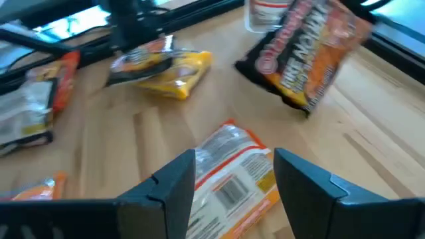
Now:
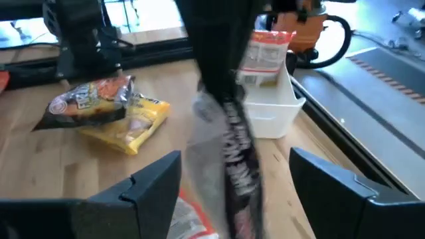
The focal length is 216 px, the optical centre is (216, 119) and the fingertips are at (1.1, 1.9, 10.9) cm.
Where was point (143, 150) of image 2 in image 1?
[193, 94]
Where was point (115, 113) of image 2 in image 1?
[164, 63]
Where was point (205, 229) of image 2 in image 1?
[256, 144]
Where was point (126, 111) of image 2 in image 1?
[172, 60]
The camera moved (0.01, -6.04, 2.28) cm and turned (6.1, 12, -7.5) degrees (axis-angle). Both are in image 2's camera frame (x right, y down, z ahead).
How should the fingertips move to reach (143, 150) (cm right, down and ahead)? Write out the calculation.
In image 1: (193, 94)
Lens distortion: small
Without the rotation = (193, 94) rotated by (-6.1, -12, 7.5) degrees = (148, 111)
Disparity in y = 111 - 150 = -39 px
Pixels from centre = 111 - 119 = -8 px
Depth = (focal length * move down - pixels from centre * move ahead) / disparity = (216 * (-6.04) - (-8) * 2.28) / (-39) = (-1304.64 - (-18.24)) / (-39) = -1286.4 / (-39) = 33.0 cm
Right of the camera = (x - centre x) * depth / focal length = (143 - 216) * 33.0 / 216 = -11.2 cm
Down from the camera = (y - centre y) * depth / focal length = (150 - 119) * 33.0 / 216 = 4.7 cm
From the fingertips = (right, down, depth) - fingertips = (-11.2, 4.7, 33.0) - (1.1, 1.9, 10.9) = (-12.3, 2.8, 22.1) cm
Between the fingers? no
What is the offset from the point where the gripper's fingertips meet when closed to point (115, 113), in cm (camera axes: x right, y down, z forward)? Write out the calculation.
In image 1: (164, 63)
Lens distortion: small
Without the rotation = (164, 63) rotated by (-6.1, -12, 7.5) degrees = (122, 74)
Disparity in y = 74 - 113 = -39 px
Pixels from centre = 74 - 119 = -45 px
Depth = (focal length * move down - pixels from centre * move ahead) / disparity = (216 * (-6.04) - (-45) * 2.28) / (-39) = (-1304.64 - (-102.6)) / (-39) = -1202.04 / (-39) = 30.8 cm
Right of the camera = (x - centre x) * depth / focal length = (115 - 216) * 30.8 / 216 = -14.4 cm
Down from the camera = (y - centre y) * depth / focal length = (113 - 119) * 30.8 / 216 = -0.9 cm
From the fingertips = (right, down, depth) - fingertips = (-14.4, -0.9, 30.8) - (1.1, 1.9, 10.9) = (-15.5, -2.8, 19.9) cm
Between the fingers? no
